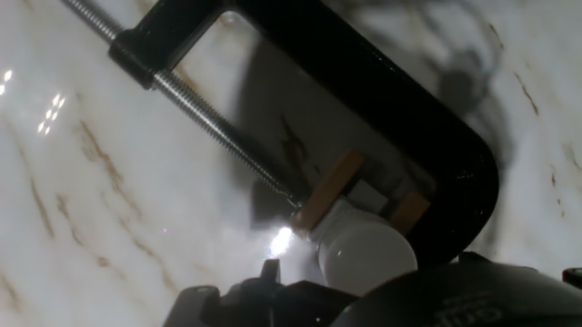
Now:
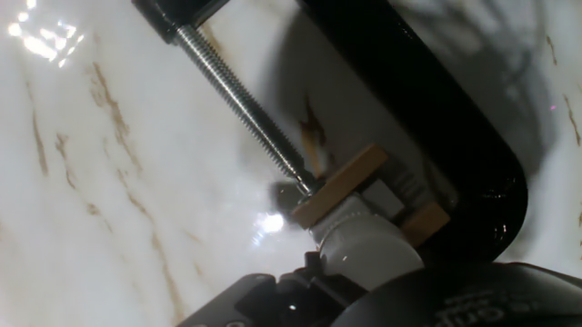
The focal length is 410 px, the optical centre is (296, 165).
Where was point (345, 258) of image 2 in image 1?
[339, 253]
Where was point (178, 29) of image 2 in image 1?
[155, 75]
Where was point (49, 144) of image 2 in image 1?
[51, 207]
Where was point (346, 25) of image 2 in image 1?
[305, 48]
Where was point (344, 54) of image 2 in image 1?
[308, 73]
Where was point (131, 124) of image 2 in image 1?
[124, 173]
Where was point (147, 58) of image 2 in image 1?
[129, 109]
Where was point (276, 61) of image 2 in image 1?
[248, 90]
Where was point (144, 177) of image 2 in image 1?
[144, 219]
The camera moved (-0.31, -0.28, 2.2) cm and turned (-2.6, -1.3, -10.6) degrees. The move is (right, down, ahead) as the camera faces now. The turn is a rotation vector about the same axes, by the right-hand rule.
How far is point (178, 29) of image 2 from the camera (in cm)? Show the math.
Same point in image 1: (155, 75)
Lens distortion: small
With the camera's turn undone = (155, 75) rotated by (2.6, 1.3, 10.6) degrees = (184, 32)
Disparity in x = 184 - 178 = 6 px, too small to triangulate
Depth: about 28.5 cm
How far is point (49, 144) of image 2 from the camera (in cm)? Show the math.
Same point in image 1: (51, 207)
Lens distortion: small
With the camera's turn undone = (51, 207) rotated by (2.6, 1.3, 10.6) degrees = (62, 144)
Disparity in x = 62 - 49 = 13 px
Pixels from centre = 62 - 296 = -234 px
Depth = (focal length * move right - pixels from centre * move ahead) / disparity = (410 * (-0.31) - (-234) * 2.2) / 13 = (-127.1 - (-514.8)) / 13 = 387.7 / 13 = 29.8 cm
